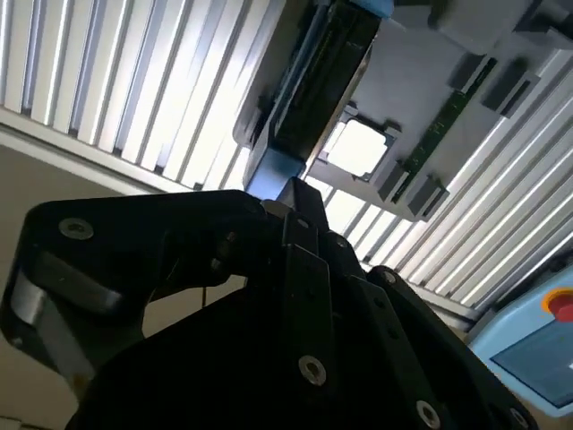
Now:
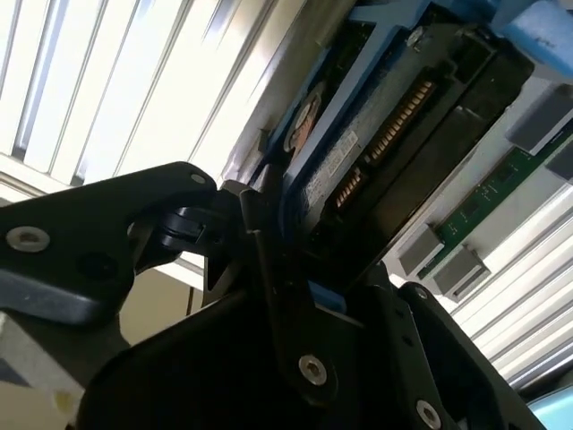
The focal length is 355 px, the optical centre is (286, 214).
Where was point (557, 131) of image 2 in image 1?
[479, 72]
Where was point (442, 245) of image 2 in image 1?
[407, 173]
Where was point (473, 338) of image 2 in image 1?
[448, 257]
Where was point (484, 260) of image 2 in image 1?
[447, 186]
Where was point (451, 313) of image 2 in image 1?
[427, 236]
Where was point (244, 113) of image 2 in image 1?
[245, 84]
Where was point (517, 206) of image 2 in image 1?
[465, 138]
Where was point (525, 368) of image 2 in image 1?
[496, 281]
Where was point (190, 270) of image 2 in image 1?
hidden
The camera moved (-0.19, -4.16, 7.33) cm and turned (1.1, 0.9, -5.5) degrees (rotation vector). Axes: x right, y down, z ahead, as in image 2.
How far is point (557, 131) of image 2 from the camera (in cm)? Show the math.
Same point in image 1: (479, 72)
Lens distortion: small
Without the rotation = (479, 72) rotated by (-1.1, -0.9, 5.5) degrees = (483, 100)
Parallax in x = 483 - 557 = -74 px
Pixels from centre = 483 - 286 = 197 px
Depth = (focal length * move right - pixels from centre * move ahead) / parallax = (355 * (-0.19) - 197 * 7.33) / (-74) = (-67.45 - 1444.01) / (-74) = -1511.46 / (-74) = 20.4 cm
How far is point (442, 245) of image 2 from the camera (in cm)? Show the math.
Same point in image 1: (407, 173)
Lens distortion: small
Without the rotation = (407, 173) rotated by (-1.1, -0.9, 5.5) degrees = (404, 192)
Parallax in y = 192 - 245 = -53 px
Pixels from centre = 192 - 214 = -22 px
Depth = (focal length * move down - pixels from centre * move ahead) / parallax = (355 * (-4.16) - (-22) * 7.33) / (-53) = (-1476.8 - (-161.26)) / (-53) = -1315.54 / (-53) = 24.8 cm
